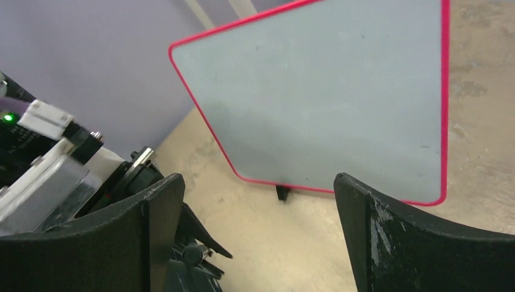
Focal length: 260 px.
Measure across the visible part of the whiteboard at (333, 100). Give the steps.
True size ≈ 34.0 cm
Endpoints: (193, 99), (447, 102)
Size in pixels = √((447 − 193)² + (102 − 99)²) = 254 px
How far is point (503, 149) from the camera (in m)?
0.346
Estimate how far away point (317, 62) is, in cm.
28.5
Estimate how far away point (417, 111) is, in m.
0.265
